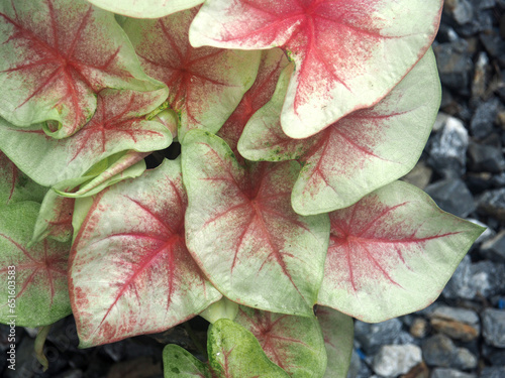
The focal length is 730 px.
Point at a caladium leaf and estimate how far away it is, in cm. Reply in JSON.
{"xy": [351, 142], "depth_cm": 49.2}
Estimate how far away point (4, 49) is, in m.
0.476
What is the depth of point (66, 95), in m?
0.485
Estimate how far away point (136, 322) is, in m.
0.480
